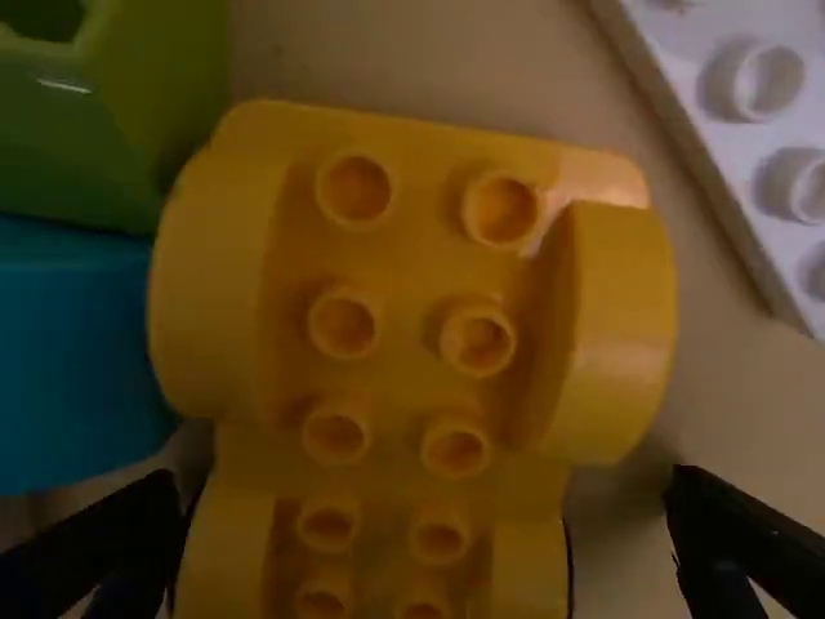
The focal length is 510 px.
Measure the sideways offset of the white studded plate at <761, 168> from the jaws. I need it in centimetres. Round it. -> 5 cm right
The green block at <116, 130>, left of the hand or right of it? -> Left
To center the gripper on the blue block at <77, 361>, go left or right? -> Left
